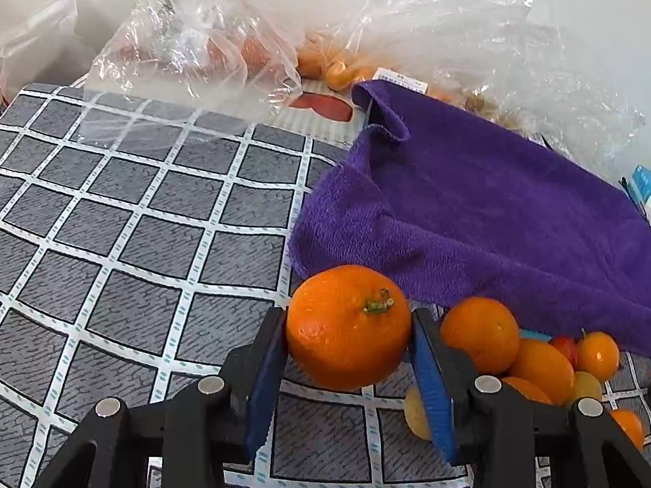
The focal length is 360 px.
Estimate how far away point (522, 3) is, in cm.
27.9
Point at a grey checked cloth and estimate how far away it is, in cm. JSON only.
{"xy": [66, 275], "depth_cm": 12.4}
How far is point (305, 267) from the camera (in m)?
0.162
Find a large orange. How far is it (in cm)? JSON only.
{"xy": [348, 319], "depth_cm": 10.1}
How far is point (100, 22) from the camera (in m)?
0.368
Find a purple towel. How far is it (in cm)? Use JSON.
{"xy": [438, 199], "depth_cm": 24.7}
